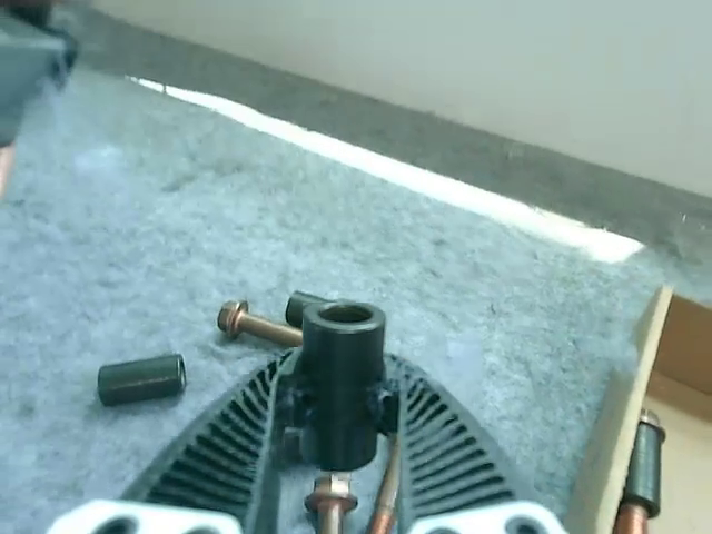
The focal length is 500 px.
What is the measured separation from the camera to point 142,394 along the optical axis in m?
0.223

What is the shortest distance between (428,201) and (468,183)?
4.5cm

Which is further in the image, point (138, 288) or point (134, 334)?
point (138, 288)

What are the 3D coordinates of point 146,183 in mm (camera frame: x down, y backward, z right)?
(-60, -358, -158)

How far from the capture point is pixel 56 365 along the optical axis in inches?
9.45

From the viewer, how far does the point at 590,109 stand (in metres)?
0.415

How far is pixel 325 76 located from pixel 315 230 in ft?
0.824

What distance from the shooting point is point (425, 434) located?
94mm

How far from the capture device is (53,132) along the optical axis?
1.310 feet

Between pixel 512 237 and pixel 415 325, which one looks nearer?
pixel 415 325

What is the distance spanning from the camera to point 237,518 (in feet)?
0.241

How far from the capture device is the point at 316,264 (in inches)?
12.12

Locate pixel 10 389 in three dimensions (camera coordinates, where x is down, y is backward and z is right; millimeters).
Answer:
(56, -228, -163)

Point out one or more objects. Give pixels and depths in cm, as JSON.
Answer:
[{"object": "black sleeve", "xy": [343, 373], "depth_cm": 10.1}]

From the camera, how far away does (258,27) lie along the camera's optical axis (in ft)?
1.715

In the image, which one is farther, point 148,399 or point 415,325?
point 415,325

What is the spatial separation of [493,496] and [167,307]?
231 mm

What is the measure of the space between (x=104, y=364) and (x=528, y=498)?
223 mm
